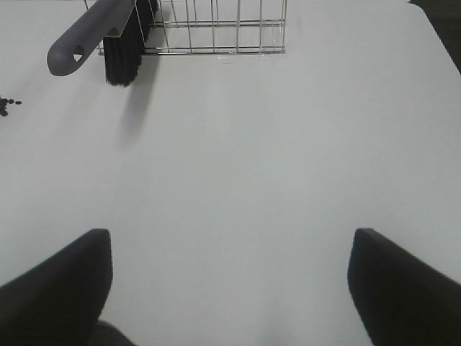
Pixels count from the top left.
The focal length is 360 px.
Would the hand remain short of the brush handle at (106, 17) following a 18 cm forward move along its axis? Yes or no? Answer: Yes
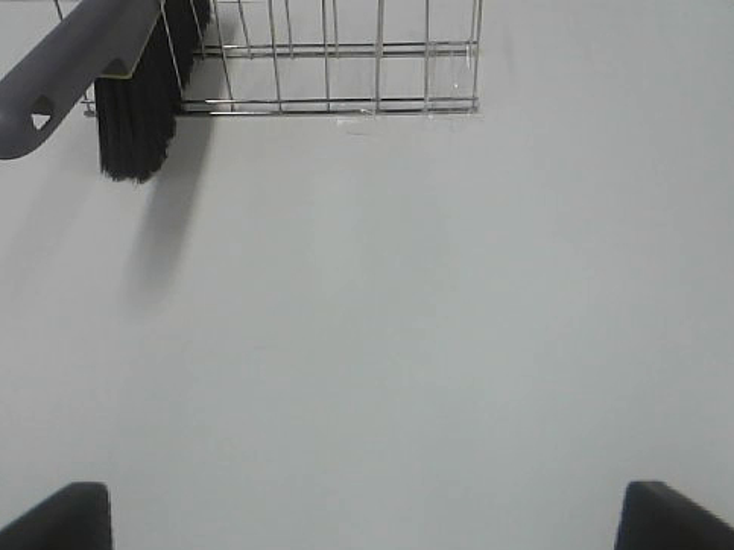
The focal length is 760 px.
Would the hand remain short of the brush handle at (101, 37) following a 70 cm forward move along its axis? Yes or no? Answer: No
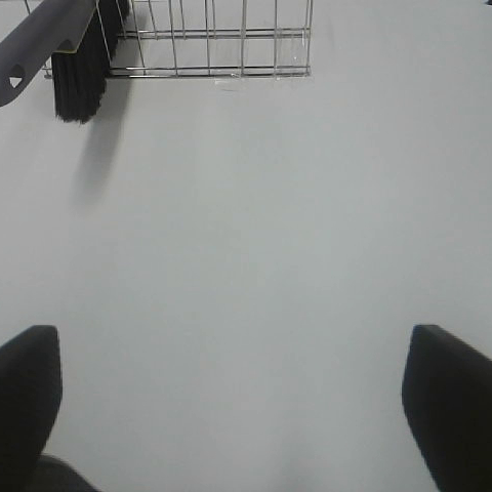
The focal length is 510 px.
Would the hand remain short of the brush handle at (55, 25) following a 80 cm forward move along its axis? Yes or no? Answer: No
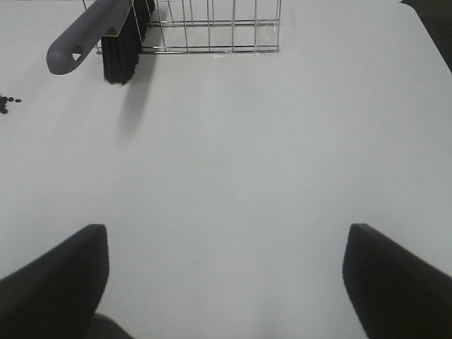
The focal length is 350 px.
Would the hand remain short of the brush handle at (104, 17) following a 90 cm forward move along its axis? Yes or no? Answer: No
